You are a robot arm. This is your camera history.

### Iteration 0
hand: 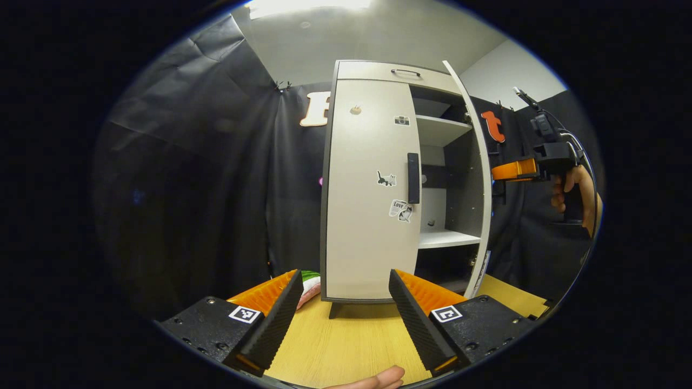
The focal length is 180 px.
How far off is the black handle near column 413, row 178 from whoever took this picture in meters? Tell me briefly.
About 0.400 m.
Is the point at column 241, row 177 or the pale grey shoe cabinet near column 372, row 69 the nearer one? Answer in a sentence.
The pale grey shoe cabinet near column 372, row 69 is in front.

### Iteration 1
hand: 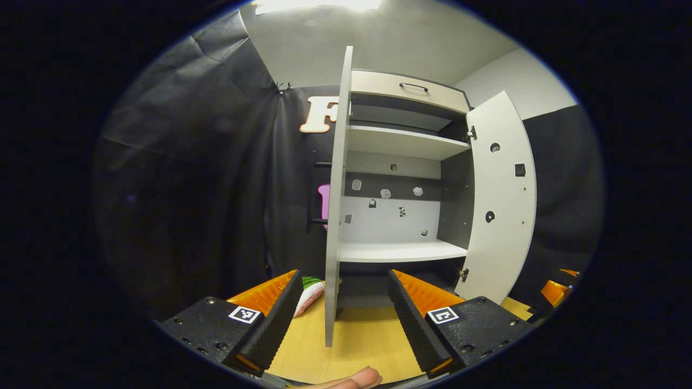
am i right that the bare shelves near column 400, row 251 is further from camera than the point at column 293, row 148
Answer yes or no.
no
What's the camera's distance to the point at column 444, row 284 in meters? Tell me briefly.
Approximately 0.139 m.
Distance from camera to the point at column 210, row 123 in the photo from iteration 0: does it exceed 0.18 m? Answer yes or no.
yes

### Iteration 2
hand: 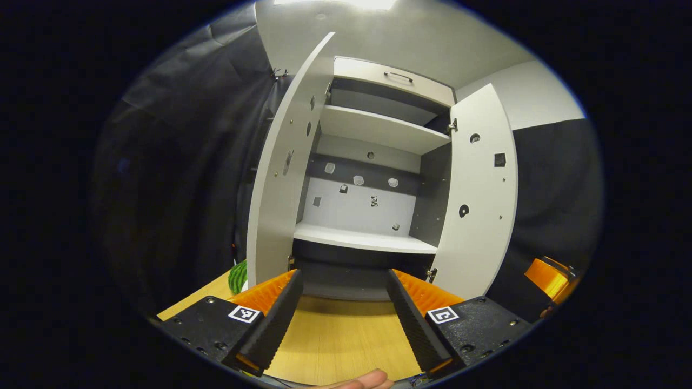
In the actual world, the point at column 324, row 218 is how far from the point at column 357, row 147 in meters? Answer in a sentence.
They're about 0.105 m apart.
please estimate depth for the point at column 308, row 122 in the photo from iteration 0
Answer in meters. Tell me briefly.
Around 0.898 m.
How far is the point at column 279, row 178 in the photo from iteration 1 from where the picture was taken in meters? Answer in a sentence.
It's roughly 0.215 m from the lens.
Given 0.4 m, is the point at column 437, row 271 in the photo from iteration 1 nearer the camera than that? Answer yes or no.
yes
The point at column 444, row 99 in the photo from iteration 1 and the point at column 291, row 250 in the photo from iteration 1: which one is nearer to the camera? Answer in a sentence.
That would be the point at column 444, row 99 in the photo from iteration 1.
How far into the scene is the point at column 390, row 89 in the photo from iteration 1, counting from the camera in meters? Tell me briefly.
0.123 m from the camera.
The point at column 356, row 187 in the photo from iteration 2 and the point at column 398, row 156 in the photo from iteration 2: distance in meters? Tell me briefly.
Roughly 0.073 m.
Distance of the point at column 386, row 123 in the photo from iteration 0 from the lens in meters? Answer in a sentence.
I'd say 0.443 m.
